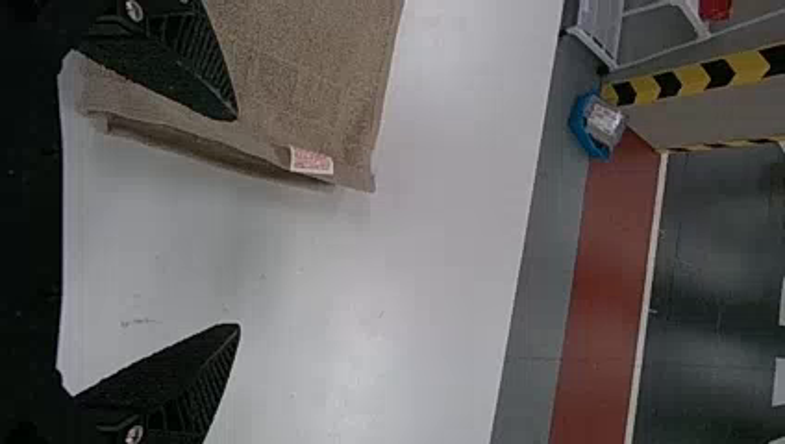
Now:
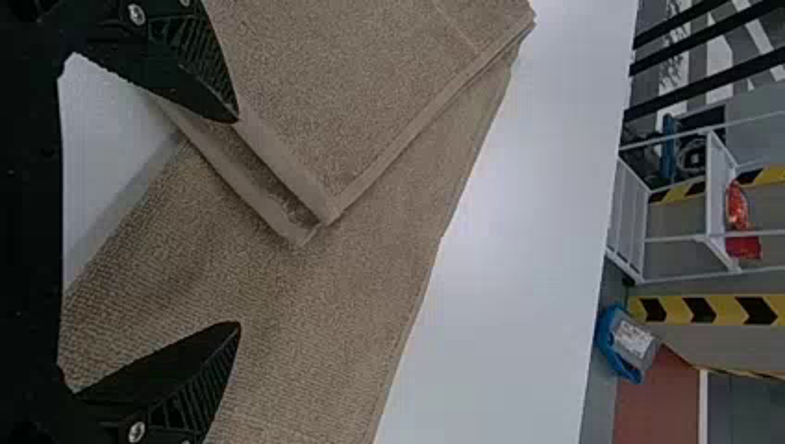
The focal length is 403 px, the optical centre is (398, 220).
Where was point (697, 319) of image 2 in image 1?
[663, 94]
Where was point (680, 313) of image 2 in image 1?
[648, 92]
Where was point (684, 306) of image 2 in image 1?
[653, 83]
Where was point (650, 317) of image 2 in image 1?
[621, 101]
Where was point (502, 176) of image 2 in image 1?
out of view
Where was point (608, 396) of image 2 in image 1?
[580, 174]
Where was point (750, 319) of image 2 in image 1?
[711, 82]
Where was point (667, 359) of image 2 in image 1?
[633, 144]
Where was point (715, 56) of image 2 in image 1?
out of view
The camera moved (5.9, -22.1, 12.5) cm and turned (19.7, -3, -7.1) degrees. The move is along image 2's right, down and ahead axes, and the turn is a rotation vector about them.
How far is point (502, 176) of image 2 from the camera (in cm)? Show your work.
In image 1: out of view, so can't triangulate
Depth ≈ 35.6 cm
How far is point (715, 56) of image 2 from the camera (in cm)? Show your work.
In image 1: out of view, so can't triangulate
Depth ≈ 342.9 cm
